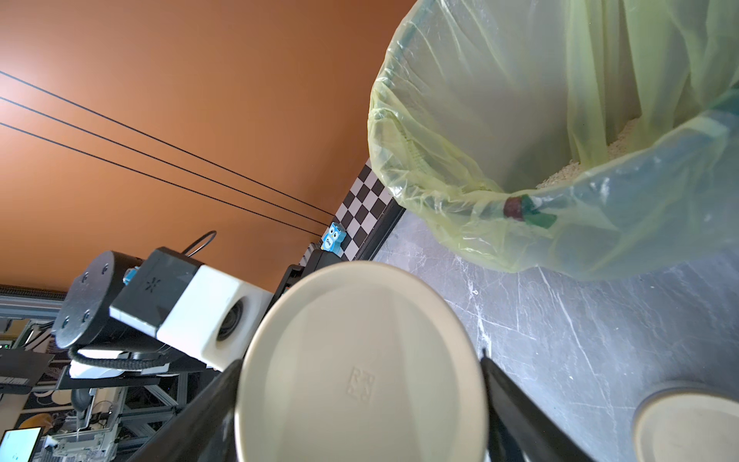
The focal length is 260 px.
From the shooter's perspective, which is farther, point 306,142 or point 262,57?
point 306,142

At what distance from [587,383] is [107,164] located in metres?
0.799

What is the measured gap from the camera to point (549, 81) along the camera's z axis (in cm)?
26.0

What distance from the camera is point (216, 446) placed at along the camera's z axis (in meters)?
0.078

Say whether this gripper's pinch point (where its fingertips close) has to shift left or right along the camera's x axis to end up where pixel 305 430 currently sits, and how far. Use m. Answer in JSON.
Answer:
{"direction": "left", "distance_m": 0.017}

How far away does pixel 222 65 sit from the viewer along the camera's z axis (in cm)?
49.5

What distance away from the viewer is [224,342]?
0.383ft

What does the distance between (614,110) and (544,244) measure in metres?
0.230

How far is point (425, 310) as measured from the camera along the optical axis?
0.281 feet

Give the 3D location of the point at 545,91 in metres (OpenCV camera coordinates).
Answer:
(0.191, -0.130, 0.268)

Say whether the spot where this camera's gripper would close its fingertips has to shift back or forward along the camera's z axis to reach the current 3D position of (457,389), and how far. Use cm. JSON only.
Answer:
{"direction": "back", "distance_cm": 1.9}

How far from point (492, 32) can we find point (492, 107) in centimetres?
6.7

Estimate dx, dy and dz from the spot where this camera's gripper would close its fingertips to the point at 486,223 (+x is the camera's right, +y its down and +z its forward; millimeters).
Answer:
(68, -52, 46)

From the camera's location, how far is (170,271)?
114 millimetres

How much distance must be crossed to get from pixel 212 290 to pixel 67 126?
573mm

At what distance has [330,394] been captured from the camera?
0.254 ft

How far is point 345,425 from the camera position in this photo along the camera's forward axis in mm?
74

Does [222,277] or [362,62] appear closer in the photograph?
[222,277]

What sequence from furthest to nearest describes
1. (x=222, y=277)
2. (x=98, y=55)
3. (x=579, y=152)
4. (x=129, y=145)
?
(x=129, y=145) → (x=98, y=55) → (x=579, y=152) → (x=222, y=277)

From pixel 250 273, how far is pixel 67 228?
36.8 centimetres

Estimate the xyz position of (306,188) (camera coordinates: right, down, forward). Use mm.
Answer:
(-147, -94, 696)

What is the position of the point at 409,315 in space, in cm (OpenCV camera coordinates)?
(1.6, 2.8, 8.6)

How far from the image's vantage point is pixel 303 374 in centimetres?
8.0

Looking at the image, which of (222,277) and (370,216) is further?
(370,216)

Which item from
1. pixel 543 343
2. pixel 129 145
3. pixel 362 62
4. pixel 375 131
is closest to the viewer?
pixel 375 131

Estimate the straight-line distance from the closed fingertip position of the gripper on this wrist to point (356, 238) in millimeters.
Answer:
487

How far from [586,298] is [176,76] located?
27.89 inches
